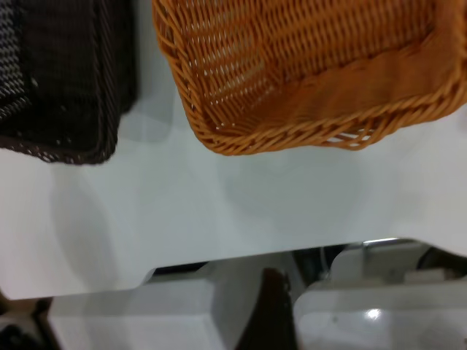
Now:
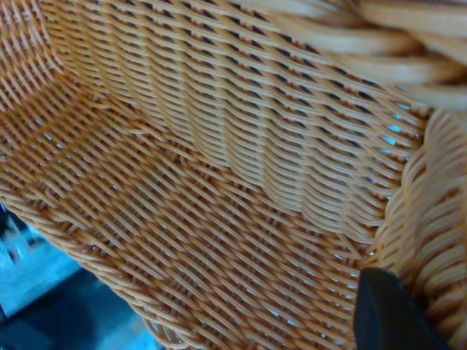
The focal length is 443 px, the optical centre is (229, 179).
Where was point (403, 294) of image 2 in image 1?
on the gripper
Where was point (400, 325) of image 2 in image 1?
on the gripper
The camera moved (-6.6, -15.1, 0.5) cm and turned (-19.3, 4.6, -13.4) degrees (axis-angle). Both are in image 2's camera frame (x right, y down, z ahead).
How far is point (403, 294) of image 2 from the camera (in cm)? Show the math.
Match in image 1: it moves with the camera, so can't triangulate
Depth by eye ~ 10.7 cm
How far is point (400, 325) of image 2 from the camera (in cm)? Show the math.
Match in image 1: it moves with the camera, so can't triangulate
Depth by eye ~ 9.4 cm
